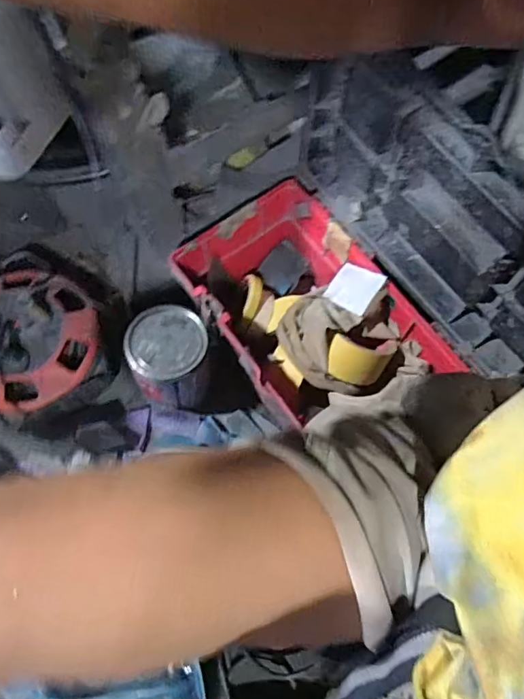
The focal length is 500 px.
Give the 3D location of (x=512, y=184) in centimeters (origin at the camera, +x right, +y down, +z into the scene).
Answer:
(21.3, -13.5, 45.6)

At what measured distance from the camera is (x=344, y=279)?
0.66 metres

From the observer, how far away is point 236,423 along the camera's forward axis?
71.3 cm

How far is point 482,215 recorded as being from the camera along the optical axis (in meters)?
0.48

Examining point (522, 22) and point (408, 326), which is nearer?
point (522, 22)

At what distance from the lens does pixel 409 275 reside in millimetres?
627

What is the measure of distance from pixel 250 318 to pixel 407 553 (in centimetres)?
43.2

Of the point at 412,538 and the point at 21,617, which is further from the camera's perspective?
the point at 412,538

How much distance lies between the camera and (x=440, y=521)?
27.3cm

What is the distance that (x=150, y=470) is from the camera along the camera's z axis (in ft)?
0.89

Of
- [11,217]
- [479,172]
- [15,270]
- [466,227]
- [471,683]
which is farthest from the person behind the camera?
[11,217]

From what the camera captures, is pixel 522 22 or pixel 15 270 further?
pixel 15 270

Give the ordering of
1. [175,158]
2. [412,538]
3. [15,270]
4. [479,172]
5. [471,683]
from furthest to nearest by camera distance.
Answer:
1. [15,270]
2. [175,158]
3. [479,172]
4. [412,538]
5. [471,683]

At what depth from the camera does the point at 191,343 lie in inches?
25.33

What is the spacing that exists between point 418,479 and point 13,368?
0.54 metres

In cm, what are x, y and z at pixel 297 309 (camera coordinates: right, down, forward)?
(4.5, -4.5, 65.9)

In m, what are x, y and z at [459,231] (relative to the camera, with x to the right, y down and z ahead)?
(0.203, -0.115, 0.543)

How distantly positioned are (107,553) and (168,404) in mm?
446

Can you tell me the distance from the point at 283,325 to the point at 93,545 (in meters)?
0.45

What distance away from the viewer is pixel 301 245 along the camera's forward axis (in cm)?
74.5

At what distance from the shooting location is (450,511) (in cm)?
27.3

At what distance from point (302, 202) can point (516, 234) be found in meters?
0.30

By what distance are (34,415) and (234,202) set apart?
395mm
